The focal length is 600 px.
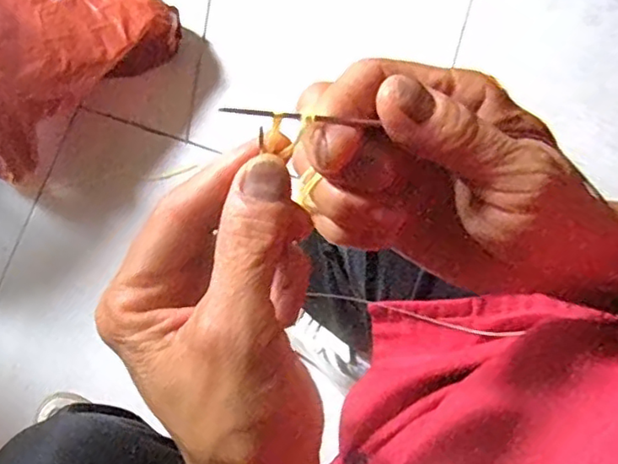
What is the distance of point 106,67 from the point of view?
0.76 metres

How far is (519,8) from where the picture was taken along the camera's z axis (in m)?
1.02

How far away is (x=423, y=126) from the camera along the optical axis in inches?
8.37

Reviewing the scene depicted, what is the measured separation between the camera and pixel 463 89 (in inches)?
9.38

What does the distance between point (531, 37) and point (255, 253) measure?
36.46 inches

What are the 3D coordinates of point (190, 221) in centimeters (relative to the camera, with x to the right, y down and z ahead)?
(-4.3, -0.4, 20.7)

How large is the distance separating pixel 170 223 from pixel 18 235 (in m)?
0.64

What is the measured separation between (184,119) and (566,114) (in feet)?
1.79

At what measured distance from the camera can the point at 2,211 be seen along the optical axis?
75.7 cm

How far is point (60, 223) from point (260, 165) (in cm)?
65.4

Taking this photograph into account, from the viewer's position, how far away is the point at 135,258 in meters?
0.21

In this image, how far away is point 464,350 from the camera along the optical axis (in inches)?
17.63

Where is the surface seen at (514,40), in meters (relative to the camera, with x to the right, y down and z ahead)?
(0.286, -0.280, 0.995)

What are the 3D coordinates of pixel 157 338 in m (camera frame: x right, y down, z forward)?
(-0.053, 0.037, 0.201)

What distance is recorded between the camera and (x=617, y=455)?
24.4cm

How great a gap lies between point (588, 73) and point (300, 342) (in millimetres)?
601

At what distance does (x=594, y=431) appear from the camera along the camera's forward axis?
25.8 cm

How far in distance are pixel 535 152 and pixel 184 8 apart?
80.0cm
